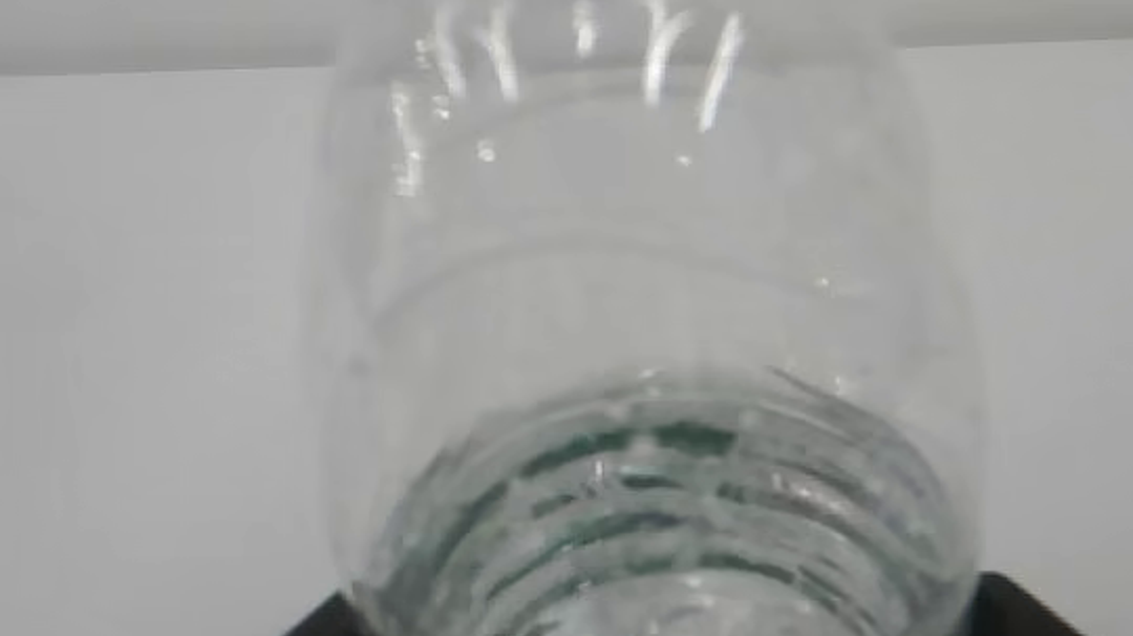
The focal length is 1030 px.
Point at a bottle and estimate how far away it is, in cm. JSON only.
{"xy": [515, 196], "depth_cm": 34.3}
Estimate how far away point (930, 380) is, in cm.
25.4
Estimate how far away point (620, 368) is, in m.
0.269
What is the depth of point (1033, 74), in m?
0.381
